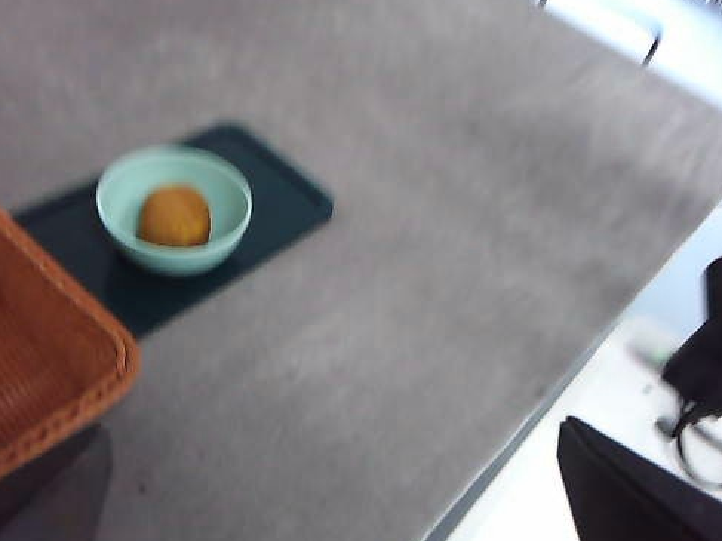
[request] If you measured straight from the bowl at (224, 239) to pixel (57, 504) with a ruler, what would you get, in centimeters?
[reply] They're about 44.3 cm apart.
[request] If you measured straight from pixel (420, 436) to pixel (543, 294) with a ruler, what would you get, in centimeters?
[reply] They're about 20.6 cm apart.
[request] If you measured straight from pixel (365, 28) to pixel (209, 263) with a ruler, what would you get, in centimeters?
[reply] They're about 47.1 cm apart.
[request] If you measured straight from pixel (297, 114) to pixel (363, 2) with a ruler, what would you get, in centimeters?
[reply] They're about 29.1 cm apart.
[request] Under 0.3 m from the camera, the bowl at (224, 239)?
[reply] no
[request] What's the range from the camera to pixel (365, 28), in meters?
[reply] Somewhere near 0.884 m.
